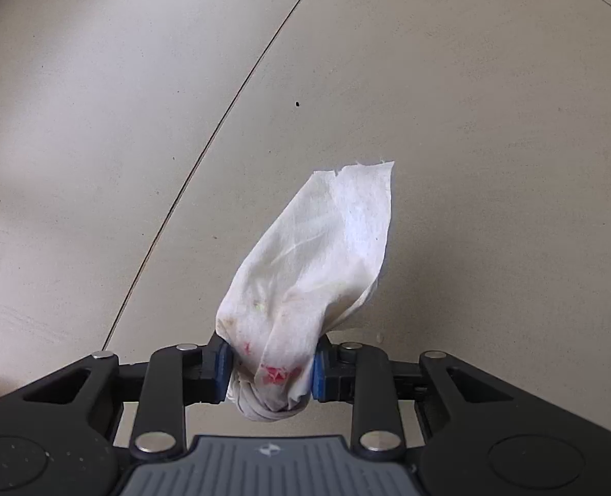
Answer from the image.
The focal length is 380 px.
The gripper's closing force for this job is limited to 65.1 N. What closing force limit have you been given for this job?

65.1 N

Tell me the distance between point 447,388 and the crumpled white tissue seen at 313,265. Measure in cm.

About 6.1 centimeters, straight-line.

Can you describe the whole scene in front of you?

A crumpled white piece of cloth or tissue with red and faint yellowish stains sits between the two dark jaws of my gripper. Below it is a plain, light greyish-beige surface crossed by a thin dark line, with a few small dark specks.

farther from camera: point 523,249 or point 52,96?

Point 52,96.

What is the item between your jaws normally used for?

Wiping or cleaning

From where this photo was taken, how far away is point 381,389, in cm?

8.1 centimeters.

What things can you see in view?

A stained white cloth, gripper jaws, a tiled floor

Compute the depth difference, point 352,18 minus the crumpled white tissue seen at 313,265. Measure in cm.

About 11.6 centimeters.

